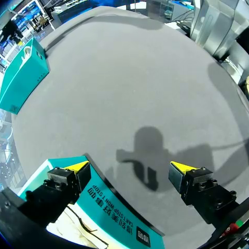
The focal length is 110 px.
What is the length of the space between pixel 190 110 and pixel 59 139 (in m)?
0.40

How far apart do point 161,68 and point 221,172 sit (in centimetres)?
38.5

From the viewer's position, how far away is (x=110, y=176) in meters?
0.26

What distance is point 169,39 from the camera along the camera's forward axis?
328mm

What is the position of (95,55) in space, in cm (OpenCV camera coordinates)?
(-11.8, -26.2, 35.0)

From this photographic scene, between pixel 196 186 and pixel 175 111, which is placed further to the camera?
pixel 175 111

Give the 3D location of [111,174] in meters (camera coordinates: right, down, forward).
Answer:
(-0.035, 0.129, 0.262)

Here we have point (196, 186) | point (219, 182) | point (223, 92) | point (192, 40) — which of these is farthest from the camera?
point (192, 40)

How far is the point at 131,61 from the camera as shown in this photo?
0.32 metres

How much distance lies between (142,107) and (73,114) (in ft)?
0.68

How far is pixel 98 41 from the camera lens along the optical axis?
1.207ft

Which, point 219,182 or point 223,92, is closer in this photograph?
point 219,182

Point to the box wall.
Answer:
[113,208]

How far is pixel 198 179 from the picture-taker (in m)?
0.06

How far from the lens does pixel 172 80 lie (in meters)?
0.29

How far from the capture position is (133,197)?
243 mm

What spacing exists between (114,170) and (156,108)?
0.646ft

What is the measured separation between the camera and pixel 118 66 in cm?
32.3
